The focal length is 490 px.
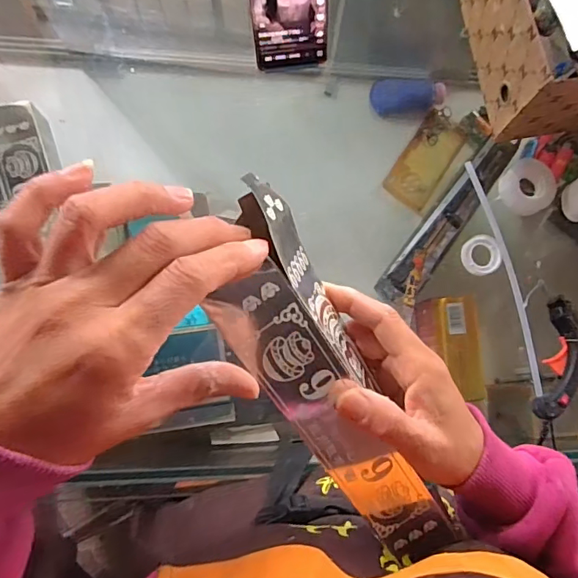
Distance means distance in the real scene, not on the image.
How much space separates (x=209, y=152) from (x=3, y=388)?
639 millimetres

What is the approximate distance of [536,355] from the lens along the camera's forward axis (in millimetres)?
488

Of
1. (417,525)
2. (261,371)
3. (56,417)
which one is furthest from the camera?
(417,525)

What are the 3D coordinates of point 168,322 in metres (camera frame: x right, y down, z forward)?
(-0.046, 0.015, 0.200)

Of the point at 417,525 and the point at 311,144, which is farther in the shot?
the point at 311,144

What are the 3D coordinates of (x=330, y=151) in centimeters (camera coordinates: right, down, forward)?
(7.1, -21.3, 78.1)

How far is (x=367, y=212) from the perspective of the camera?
781mm

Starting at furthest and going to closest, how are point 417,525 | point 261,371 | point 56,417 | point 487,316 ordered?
point 487,316 → point 417,525 → point 261,371 → point 56,417

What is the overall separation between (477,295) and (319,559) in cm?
58.6

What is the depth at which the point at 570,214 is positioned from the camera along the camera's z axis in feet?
1.653

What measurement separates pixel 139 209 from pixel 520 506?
27.9 centimetres

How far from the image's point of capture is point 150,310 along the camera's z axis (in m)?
0.195

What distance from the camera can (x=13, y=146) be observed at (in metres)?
0.460

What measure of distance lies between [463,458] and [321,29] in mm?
421

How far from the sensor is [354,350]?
0.941ft

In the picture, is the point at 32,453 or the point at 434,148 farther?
the point at 434,148

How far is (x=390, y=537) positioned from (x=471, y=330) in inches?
16.09

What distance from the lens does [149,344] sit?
19.5cm

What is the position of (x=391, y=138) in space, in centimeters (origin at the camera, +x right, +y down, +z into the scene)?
(16.2, -22.9, 75.3)

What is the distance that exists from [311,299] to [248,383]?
2.19 inches

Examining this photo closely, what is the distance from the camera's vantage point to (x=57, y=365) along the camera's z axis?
0.186 m

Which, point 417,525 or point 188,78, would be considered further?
point 188,78

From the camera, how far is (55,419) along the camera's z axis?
188 mm
